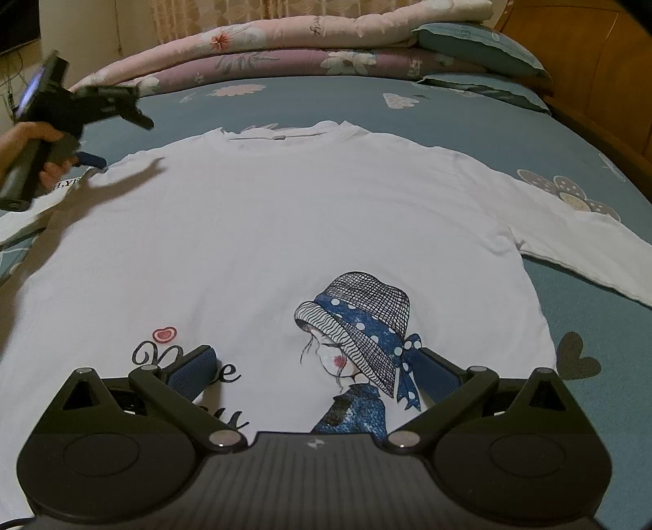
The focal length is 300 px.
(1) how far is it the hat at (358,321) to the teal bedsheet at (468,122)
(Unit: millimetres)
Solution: about 466 mm
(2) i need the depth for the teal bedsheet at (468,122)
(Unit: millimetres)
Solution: about 429 mm
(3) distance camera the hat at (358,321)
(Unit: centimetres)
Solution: about 16.0 cm
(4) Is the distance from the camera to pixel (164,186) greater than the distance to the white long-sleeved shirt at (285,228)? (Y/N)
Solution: Y
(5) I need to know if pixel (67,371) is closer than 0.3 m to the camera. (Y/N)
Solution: Y
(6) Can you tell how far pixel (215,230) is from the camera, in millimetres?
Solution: about 220 mm
